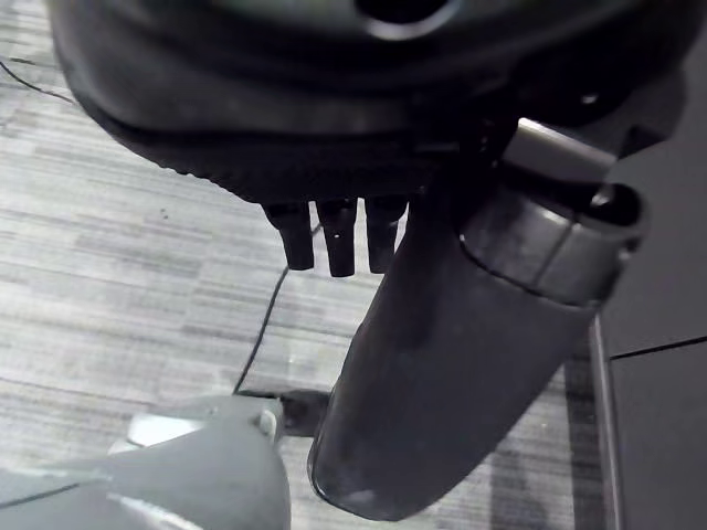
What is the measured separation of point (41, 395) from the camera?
0.558 metres

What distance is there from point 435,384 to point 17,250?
0.874 m

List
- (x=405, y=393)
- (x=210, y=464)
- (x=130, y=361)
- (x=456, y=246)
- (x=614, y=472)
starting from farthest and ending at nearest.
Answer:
(x=130, y=361) > (x=614, y=472) > (x=210, y=464) > (x=405, y=393) > (x=456, y=246)

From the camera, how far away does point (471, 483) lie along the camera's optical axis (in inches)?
24.05

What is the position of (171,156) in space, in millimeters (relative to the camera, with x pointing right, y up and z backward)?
(-37, 23, -62)

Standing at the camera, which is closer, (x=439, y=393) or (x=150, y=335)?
(x=439, y=393)

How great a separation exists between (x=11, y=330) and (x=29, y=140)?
409 mm

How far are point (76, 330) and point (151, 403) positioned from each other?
192 mm

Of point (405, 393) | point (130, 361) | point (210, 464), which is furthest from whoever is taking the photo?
point (130, 361)

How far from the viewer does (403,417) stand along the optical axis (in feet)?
0.288

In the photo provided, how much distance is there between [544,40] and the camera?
0.041 metres

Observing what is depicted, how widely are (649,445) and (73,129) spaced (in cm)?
110.0

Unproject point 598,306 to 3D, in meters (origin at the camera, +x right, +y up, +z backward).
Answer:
(0.042, -0.005, -0.061)

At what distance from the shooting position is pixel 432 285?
68 mm

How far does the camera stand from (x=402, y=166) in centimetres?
6.6

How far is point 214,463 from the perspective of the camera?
236 millimetres

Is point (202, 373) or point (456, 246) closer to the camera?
point (456, 246)

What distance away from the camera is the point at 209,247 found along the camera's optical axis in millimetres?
691

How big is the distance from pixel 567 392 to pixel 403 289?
0.788 m

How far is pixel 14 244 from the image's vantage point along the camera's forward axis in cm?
62.6

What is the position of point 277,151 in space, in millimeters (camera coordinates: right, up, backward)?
(-17, 23, -61)

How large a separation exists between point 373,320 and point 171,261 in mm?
705

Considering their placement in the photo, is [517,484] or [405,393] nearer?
[405,393]
